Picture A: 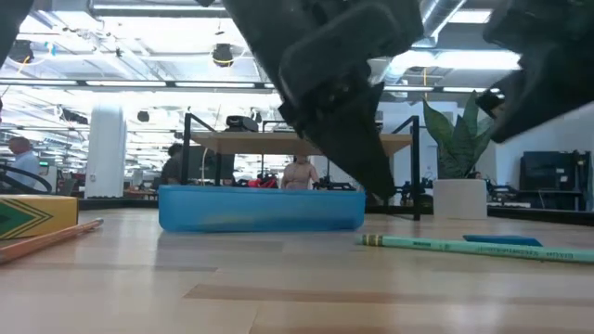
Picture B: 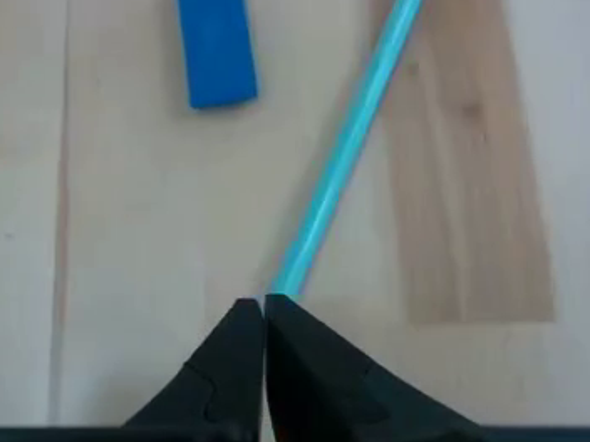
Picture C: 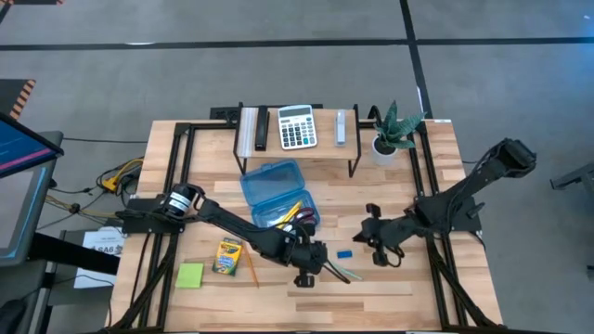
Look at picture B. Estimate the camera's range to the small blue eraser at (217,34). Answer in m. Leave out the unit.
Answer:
0.160
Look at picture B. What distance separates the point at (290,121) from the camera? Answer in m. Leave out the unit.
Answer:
0.157
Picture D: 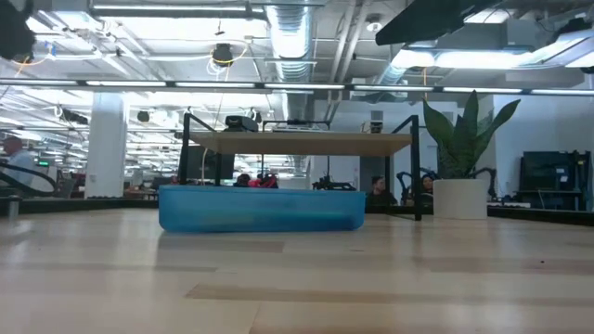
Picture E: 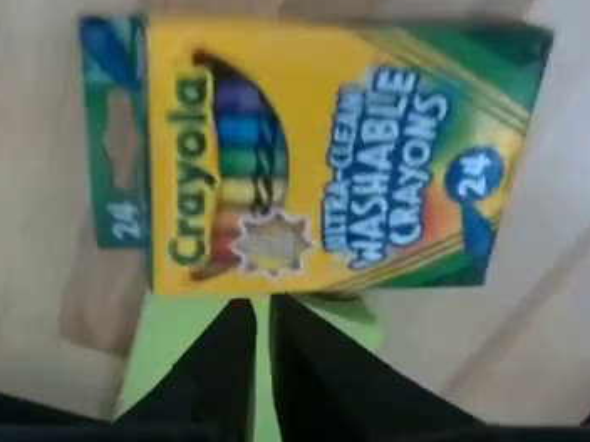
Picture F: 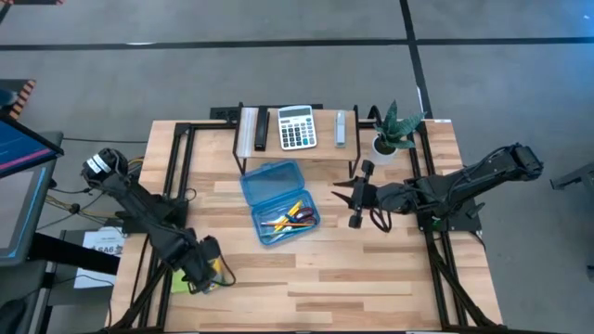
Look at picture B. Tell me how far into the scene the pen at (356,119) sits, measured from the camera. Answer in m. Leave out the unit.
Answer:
0.156
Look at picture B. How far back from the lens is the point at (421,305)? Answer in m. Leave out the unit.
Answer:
0.146
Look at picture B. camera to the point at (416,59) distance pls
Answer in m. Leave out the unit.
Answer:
0.163
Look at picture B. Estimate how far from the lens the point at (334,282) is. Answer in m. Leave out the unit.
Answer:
0.147
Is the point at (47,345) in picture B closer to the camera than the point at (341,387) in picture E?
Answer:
No
